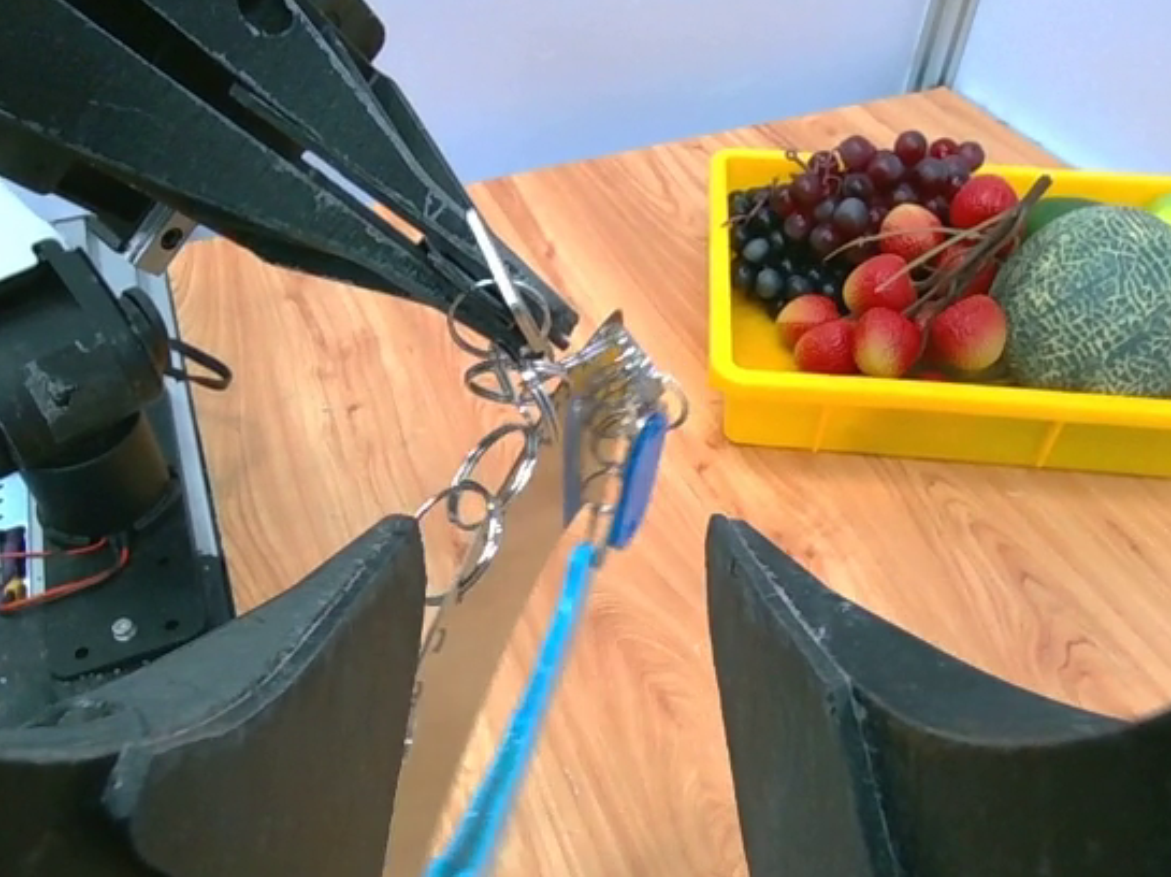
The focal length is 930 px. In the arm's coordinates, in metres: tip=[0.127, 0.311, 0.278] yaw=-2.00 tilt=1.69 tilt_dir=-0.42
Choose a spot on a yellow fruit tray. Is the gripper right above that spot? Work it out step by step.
Yellow fruit tray: at (1045, 446)
Where the gripper would land: below the image
Gap right in the image ≈ 0.267 m
Gap up in the image ≈ 0.263 m
Image right, in the arm's axes = (cos(yaw), sin(yaw)) = (cos(-2.00), sin(-2.00)) = (-0.416, -0.909)
Image up, in the arm's axes = (-sin(yaw), cos(yaw)) = (0.909, -0.416)
Move = gap right × image right + gap up × image up = 0.267 × (-0.416, -0.909) + 0.263 × (0.909, -0.416) = (0.128, -0.352) m
Goal = tip + move = (0.127, 0.311) + (0.128, -0.352) = (0.255, -0.041) m
Length of the move = √(0.128² + (-0.352)²) = 0.375 m
Lined up (within 0.02 m)? 0.375 ≥ 0.02, so no
